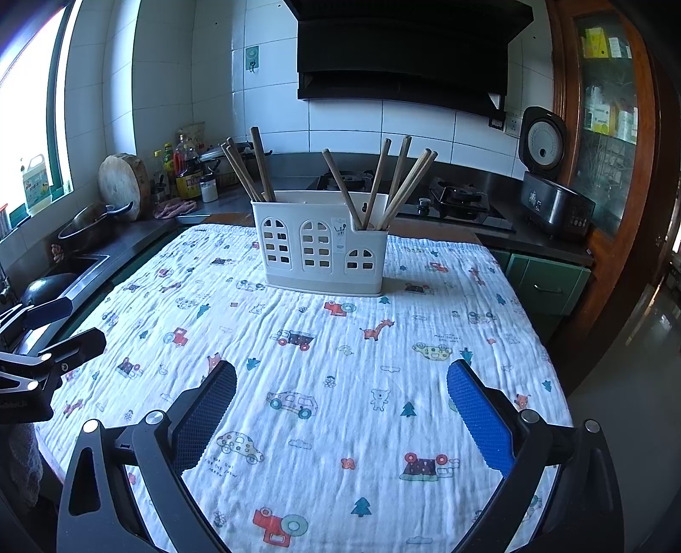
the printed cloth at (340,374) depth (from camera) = 282 millimeters
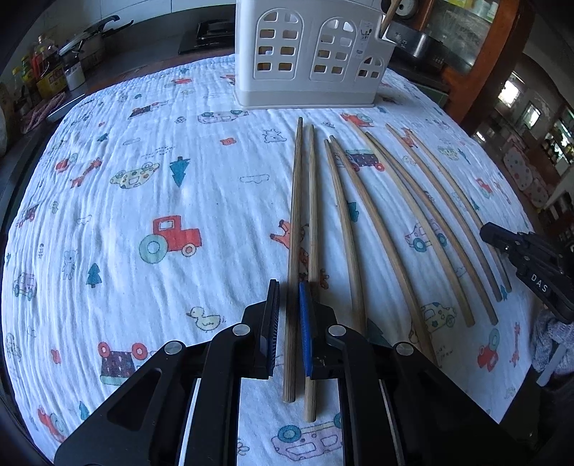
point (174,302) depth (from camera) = 113 millimeters
